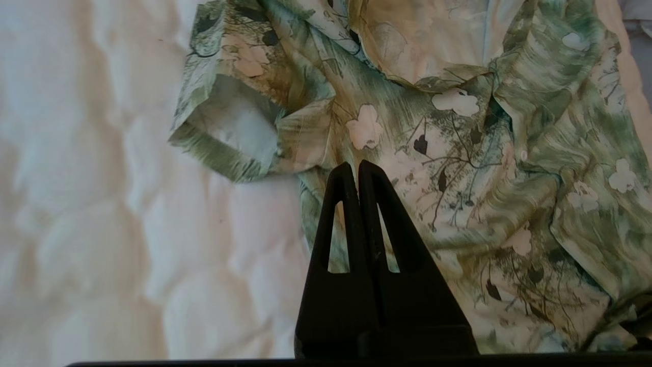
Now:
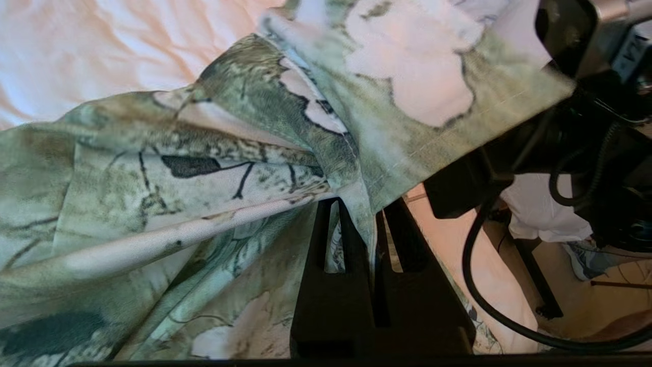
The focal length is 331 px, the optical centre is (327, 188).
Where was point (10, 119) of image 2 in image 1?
out of view
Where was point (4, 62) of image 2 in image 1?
out of view
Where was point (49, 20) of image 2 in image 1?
out of view
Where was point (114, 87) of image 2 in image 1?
out of view
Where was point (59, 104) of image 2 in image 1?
out of view
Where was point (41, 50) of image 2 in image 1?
out of view
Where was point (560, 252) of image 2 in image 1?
out of view
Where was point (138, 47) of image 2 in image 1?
out of view
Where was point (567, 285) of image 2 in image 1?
out of view
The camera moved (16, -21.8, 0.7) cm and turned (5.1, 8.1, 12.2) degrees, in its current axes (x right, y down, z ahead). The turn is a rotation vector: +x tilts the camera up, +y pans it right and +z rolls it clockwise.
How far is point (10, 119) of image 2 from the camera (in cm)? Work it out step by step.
In image 1: out of view, so can't triangulate
Depth by eye ≈ 35.0 cm
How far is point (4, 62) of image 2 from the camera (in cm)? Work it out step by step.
In image 1: out of view, so can't triangulate
Depth by eye ≈ 36.4 cm
